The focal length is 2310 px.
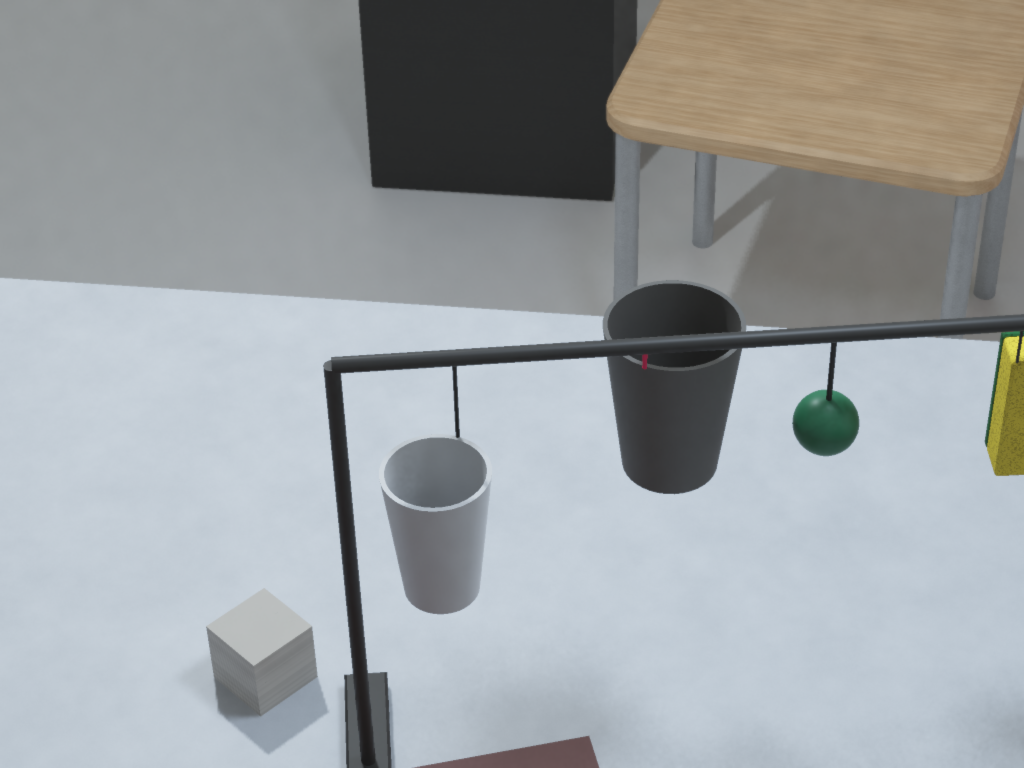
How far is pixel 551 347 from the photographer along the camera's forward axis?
1.322 meters

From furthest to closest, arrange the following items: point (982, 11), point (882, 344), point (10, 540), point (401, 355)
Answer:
point (982, 11) > point (882, 344) > point (10, 540) > point (401, 355)

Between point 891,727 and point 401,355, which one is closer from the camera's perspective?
point 401,355

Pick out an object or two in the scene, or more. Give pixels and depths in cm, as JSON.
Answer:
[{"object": "cup", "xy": [442, 533], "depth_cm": 133.0}]

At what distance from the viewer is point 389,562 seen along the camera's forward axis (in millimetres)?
1708

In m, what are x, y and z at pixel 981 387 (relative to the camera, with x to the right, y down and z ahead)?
(0.374, 0.003, 1.844)

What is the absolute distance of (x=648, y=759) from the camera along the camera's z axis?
156.2 cm

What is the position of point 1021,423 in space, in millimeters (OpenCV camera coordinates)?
(306, 24, 1387)

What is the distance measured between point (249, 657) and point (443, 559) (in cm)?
27.4

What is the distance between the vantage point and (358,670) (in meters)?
1.482

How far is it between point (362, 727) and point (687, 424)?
0.322 metres

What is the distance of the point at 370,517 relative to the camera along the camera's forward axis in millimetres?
1745

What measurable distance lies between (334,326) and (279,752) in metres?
0.457

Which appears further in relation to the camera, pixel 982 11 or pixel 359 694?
pixel 982 11

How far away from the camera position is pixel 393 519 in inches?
52.76

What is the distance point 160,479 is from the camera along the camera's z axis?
1781 mm

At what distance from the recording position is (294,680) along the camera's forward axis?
1.606m

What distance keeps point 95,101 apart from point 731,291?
1018 millimetres
